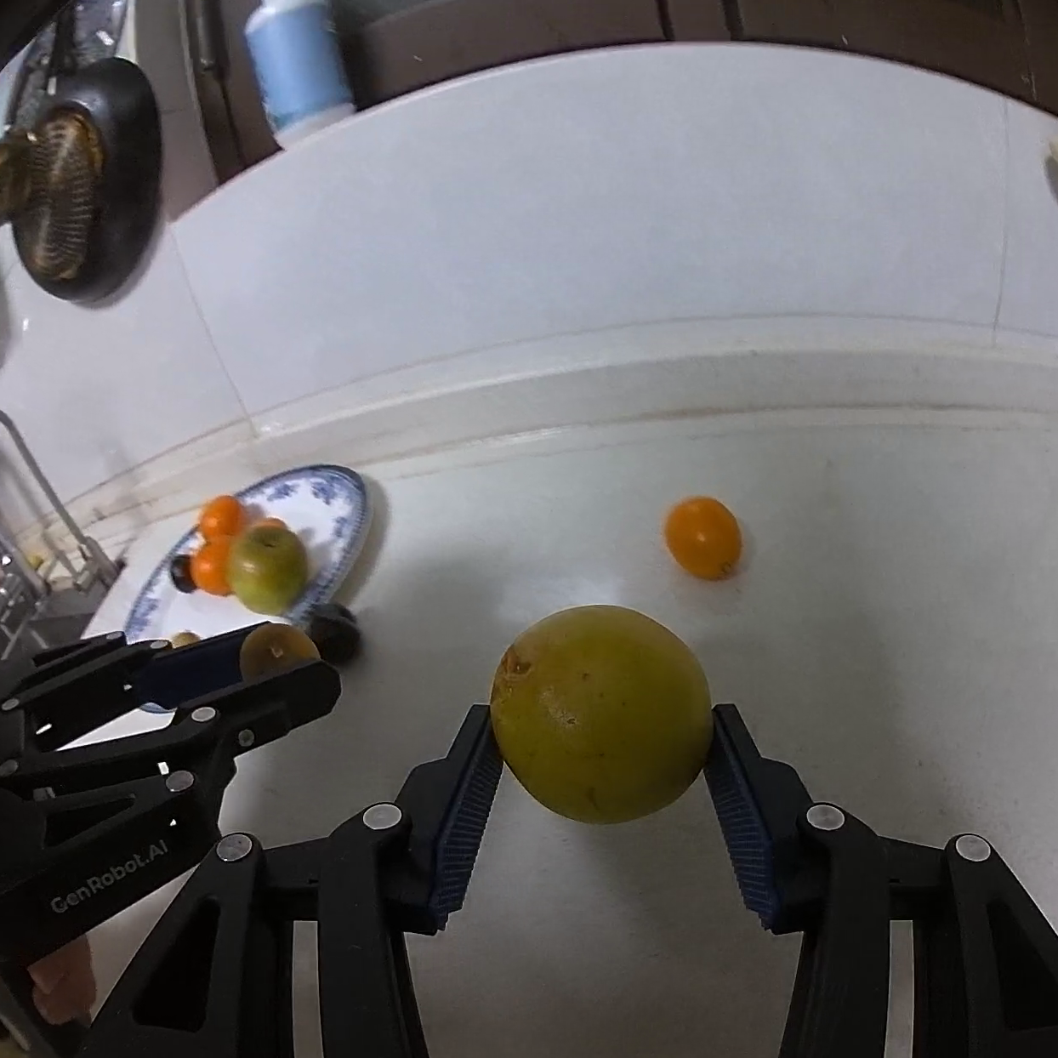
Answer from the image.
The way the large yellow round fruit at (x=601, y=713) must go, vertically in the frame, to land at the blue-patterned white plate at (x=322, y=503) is up.
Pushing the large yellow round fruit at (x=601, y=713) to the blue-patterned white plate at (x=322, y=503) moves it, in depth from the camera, farther
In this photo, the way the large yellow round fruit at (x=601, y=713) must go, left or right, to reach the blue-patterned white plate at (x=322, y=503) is left.
